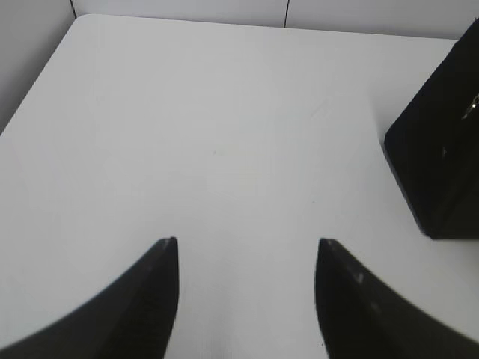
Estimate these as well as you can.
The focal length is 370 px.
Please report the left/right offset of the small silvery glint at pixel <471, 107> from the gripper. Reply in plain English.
The lateral offset of the small silvery glint at pixel <471, 107> from the gripper fingertips is 19.8 cm right.
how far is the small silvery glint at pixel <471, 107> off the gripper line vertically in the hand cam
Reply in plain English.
Aligning the fingers with the small silvery glint at pixel <471, 107>, as seen in the wrist camera, takes a vertical move of 0.6 cm up.
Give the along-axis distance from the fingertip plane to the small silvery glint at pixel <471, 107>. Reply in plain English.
The remaining forward travel before the fingers are even with the small silvery glint at pixel <471, 107> is 21.9 cm.
